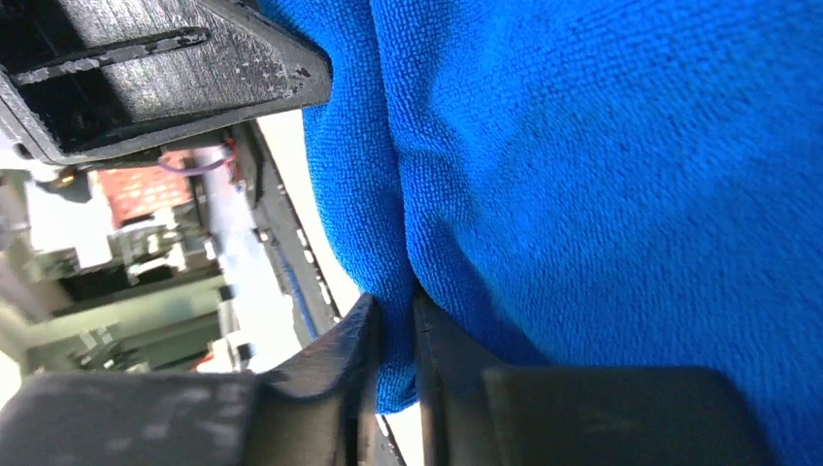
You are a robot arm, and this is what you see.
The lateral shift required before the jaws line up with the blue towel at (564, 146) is 3.6 cm right.
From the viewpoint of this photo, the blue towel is 8.9 cm away.
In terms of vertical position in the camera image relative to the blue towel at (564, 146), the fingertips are further down.
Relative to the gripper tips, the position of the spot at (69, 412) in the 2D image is lower.
